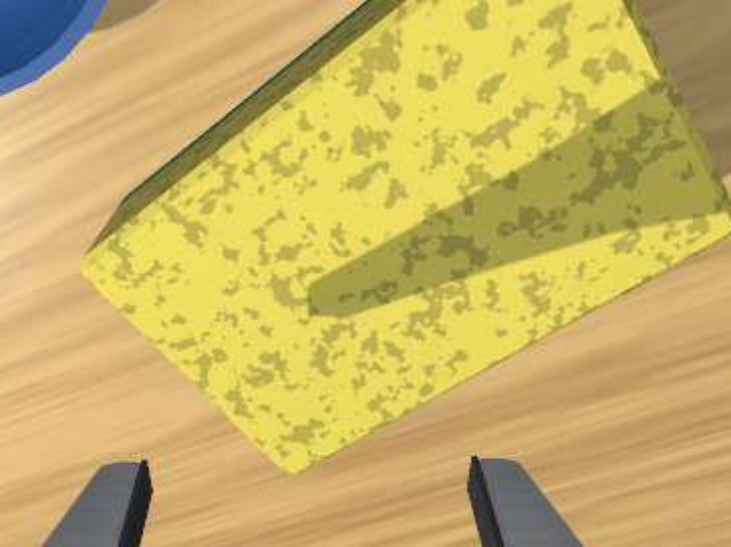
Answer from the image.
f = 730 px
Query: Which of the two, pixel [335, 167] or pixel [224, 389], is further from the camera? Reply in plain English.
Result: Pixel [224, 389], by depth.
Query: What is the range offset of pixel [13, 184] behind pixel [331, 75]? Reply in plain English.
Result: 0.044 metres, approximately.
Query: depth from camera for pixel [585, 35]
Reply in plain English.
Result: I'd say 0.129 metres.
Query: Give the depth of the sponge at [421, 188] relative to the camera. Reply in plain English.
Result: The depth is 0.140 metres.
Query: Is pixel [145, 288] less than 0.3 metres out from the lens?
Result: Yes
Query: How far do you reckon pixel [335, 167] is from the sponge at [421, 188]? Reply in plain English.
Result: 0.017 metres
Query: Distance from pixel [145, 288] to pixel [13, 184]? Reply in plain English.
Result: Around 0.055 metres, point to point.
